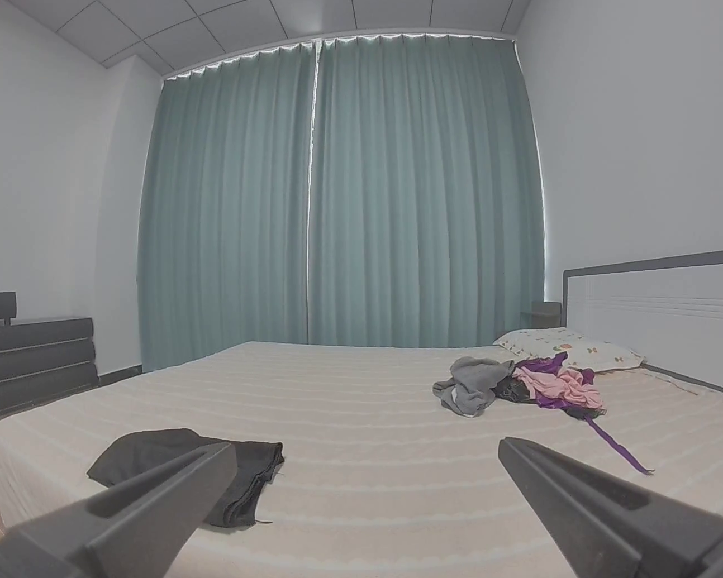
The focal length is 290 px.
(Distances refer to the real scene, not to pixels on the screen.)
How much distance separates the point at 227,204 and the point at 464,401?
7.142ft

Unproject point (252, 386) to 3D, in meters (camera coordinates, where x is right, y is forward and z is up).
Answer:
(-0.358, 0.887, -0.319)

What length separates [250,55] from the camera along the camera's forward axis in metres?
2.120

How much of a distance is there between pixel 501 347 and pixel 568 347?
0.518 m

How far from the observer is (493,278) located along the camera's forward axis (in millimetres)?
1915

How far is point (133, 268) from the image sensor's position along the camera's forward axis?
214.1cm

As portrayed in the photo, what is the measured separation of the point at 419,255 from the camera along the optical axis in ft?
6.411

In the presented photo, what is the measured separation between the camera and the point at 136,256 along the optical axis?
2.162 meters

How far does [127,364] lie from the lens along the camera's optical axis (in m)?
2.021

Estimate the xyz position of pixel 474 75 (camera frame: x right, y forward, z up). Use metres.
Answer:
(0.880, 1.897, 1.688)

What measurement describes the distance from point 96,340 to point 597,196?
344.9cm

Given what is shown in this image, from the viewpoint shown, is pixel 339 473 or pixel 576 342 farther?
pixel 576 342

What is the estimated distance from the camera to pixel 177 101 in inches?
86.36

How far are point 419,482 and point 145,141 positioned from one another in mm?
3206

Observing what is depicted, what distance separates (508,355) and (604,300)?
56.0 centimetres

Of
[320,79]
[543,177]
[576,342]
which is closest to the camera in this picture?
[576,342]

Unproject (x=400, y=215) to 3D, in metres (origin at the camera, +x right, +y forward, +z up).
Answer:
(0.272, 1.965, 0.504)

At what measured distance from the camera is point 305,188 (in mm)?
2041

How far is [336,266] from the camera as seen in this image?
2019 millimetres

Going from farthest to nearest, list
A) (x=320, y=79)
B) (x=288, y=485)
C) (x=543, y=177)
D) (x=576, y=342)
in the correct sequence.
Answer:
(x=320, y=79) → (x=543, y=177) → (x=576, y=342) → (x=288, y=485)

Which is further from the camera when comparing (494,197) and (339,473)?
(494,197)

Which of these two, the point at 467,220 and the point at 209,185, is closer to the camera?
the point at 467,220

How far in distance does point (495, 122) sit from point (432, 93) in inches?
20.50
